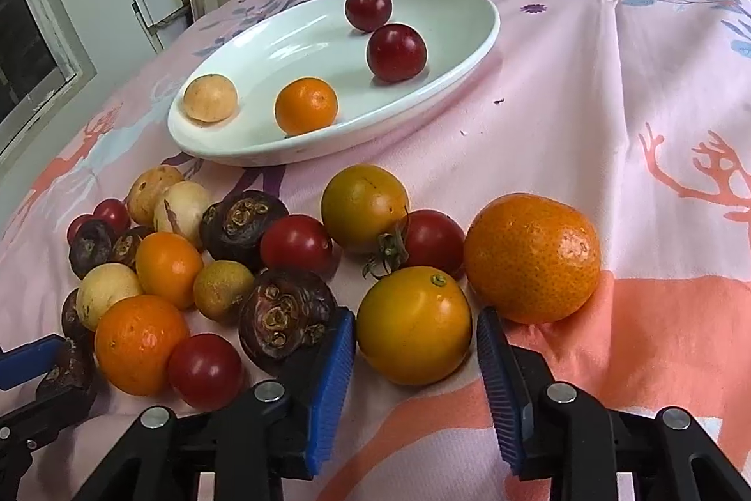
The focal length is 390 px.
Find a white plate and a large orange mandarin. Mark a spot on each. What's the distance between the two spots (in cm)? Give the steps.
White plate: at (308, 41), depth ≈ 33.3 cm
Large orange mandarin: at (531, 252), depth ≈ 11.2 cm
Offset in the image plane ≈ 22.3 cm
Depth offset = 33.3 - 11.2 = 22.1 cm
Total distance = √(offset in the image plane² + depth offset²) = √(22.3² + 22.1²) = 31.4 cm
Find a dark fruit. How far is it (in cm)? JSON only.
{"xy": [290, 307], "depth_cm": 13.2}
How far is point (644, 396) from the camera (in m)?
0.100
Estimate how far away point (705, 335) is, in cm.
10.8
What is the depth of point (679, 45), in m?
0.233
